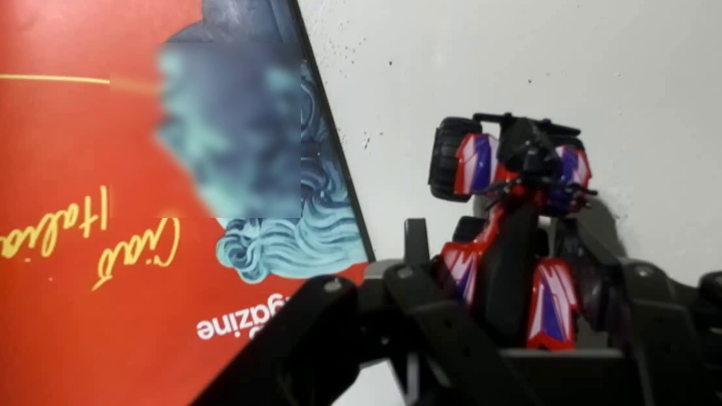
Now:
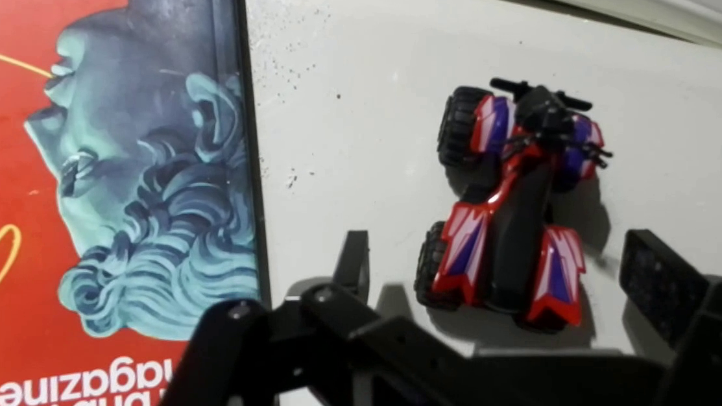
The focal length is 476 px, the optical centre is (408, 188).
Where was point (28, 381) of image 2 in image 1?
[214, 319]
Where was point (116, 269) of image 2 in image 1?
[253, 233]
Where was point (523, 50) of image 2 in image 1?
out of view
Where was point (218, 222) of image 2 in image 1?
[318, 186]
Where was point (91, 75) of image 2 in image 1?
[193, 85]
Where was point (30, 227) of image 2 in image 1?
[182, 212]
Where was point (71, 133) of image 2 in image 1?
[191, 136]
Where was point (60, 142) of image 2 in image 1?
[185, 144]
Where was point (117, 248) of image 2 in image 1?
[249, 218]
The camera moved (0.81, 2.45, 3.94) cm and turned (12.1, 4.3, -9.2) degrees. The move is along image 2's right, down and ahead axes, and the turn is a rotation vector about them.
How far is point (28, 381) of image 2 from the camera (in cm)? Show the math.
Match in image 1: (214, 319)
Lens distortion: small
Without the rotation = (214, 319) rotated by (-12.1, -4.3, 9.2) degrees = (123, 401)
Shift in x = 123 - 28 = 95 px
Pixels from centre = 123 - 408 = -285 px
Depth = (focal length × move right - pixels from centre × move ahead) / shift = (476 × 0.81 - (-285) × 3.94) / 95 = (385.56 - (-1122.9)) / 95 = 1508.46 / 95 = 15.9 cm
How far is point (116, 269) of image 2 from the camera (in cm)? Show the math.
Match in image 1: (253, 233)
Lens distortion: small
Without the rotation = (253, 233) rotated by (-12.1, -4.3, 9.2) degrees = (192, 310)
Shift in x = 192 - 116 = 76 px
Pixels from centre = 192 - 408 = -216 px
Depth = (focal length × move right - pixels from centre × move ahead) / shift = (476 × 0.81 - (-216) × 3.94) / 76 = (385.56 - (-851.04)) / 76 = 1236.6 / 76 = 16.3 cm
